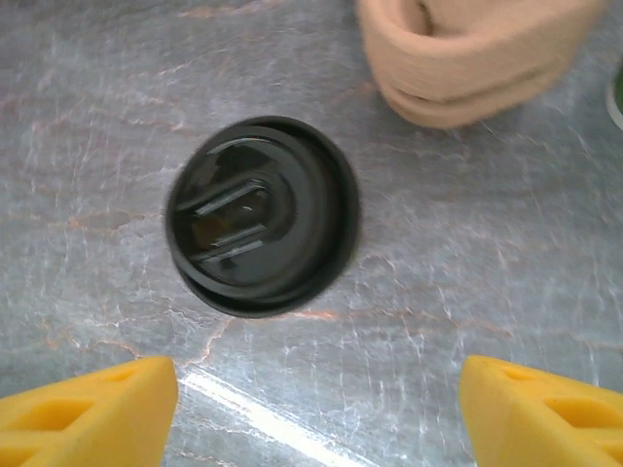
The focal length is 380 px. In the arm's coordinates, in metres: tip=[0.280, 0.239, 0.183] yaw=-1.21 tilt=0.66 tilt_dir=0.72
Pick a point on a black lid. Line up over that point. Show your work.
Black lid: pixel (261, 215)
Spot straight below the gripper: (382, 322)
Gap right in the picture ~ -0.035 m
Gap up in the picture ~ 0.049 m
Picture right, in the arm's axes = (cos(yaw), sin(yaw)) = (cos(-1.21), sin(-1.21)) = (0.353, -0.936)
Picture up, in the arm's axes = (-sin(yaw), cos(yaw)) = (0.936, 0.353)
Move = gap right * picture right + gap up * picture up = -0.035 * (0.353, -0.936) + 0.049 * (0.936, 0.353) = (0.034, 0.050) m
New position = tip + move = (0.280, 0.239) + (0.034, 0.050) = (0.314, 0.289) m
Distance to move = sqrt(0.034**2 + 0.050**2) = 0.060 m
Lined up before the move (within 0.02 m)? 0.060 >= 0.02, so no
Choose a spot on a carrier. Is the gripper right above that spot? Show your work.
Carrier: pixel (477, 53)
Spot straight below the gripper: (382, 322)
Gap right in the picture ~ 0.052 m
Gap up in the picture ~ 0.116 m
Picture right, in the arm's axes = (cos(yaw), sin(yaw)) = (cos(-1.21), sin(-1.21)) = (0.353, -0.936)
Picture up, in the arm's axes = (-sin(yaw), cos(yaw)) = (0.936, 0.353)
Move = gap right * picture right + gap up * picture up = 0.052 * (0.353, -0.936) + 0.116 * (0.936, 0.353) = (0.127, -0.008) m
New position = tip + move = (0.280, 0.239) + (0.127, -0.008) = (0.407, 0.231) m
Distance to move = sqrt(0.127**2 + (-0.008)**2) = 0.127 m
Lined up (within 0.02 m)? 0.127 >= 0.02, so no
